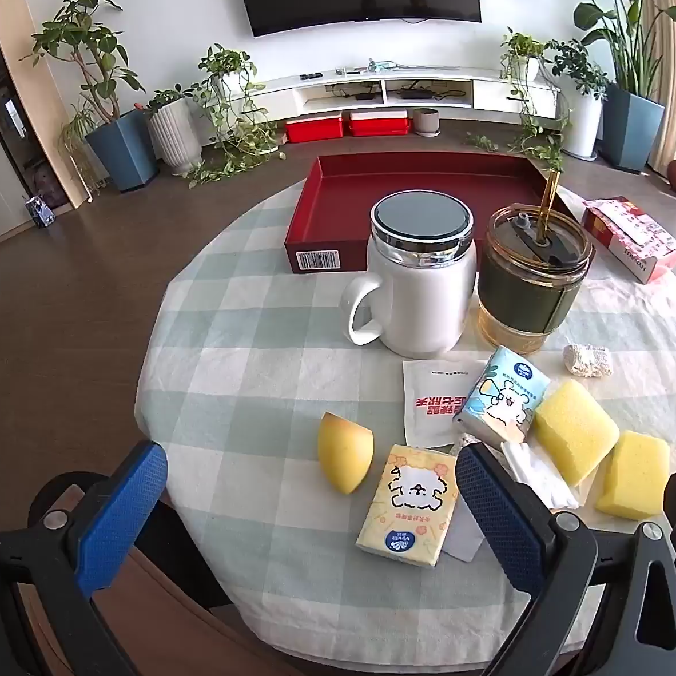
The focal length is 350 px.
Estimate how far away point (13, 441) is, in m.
0.916
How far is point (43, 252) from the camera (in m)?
1.867
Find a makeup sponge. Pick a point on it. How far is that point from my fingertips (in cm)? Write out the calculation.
Where the fingertips would meet: pixel (309, 436), depth ≈ 13.1 cm
Makeup sponge: pixel (344, 454), depth ≈ 22.6 cm
Ahead = object depth - fingertip depth = 22.6 - 13.1 = 9.5 cm
Right of the fingertips ≈ 2.3 cm
Down from the fingertips ≈ 3.8 cm
Distance = √(ahead² + right² + down²) = √(9.5² + 2.3² + 3.8²) = 10.5 cm
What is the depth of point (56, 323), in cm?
127.3
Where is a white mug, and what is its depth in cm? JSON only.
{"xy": [418, 283], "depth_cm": 23.3}
